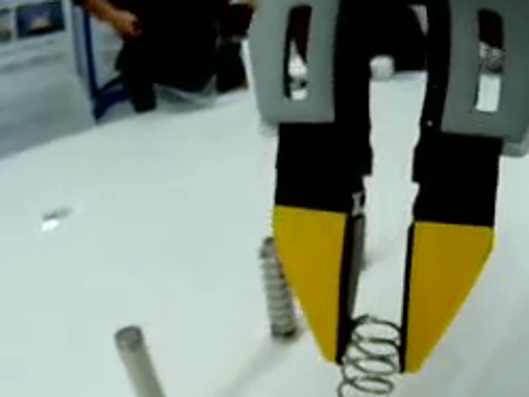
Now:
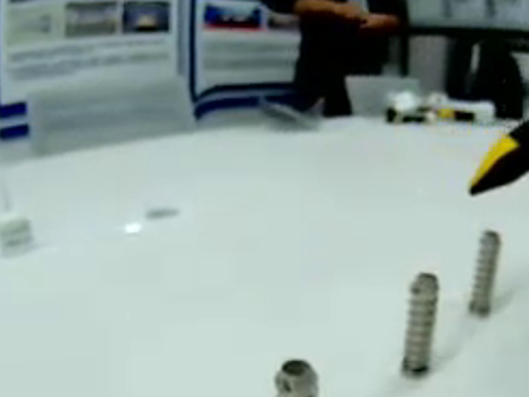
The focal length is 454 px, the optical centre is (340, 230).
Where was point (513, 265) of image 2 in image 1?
[388, 217]
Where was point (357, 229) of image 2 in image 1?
[239, 201]
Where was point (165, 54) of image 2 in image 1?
[62, 53]
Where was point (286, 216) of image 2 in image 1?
[172, 199]
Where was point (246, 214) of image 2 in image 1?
[134, 203]
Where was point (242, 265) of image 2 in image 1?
[126, 255]
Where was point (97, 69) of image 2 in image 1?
out of view
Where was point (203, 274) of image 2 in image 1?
[91, 269]
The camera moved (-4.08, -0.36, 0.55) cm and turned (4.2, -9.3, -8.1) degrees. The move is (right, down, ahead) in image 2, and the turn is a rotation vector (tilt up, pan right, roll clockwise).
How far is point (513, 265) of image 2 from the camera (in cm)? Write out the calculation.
Same point in image 1: (388, 217)
Lens distortion: too large to triangulate
Estimated depth ~ 37.0 cm
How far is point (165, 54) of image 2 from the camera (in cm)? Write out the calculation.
Same point in image 1: (62, 53)
Lens distortion: too large to triangulate
Estimated depth ~ 196.2 cm
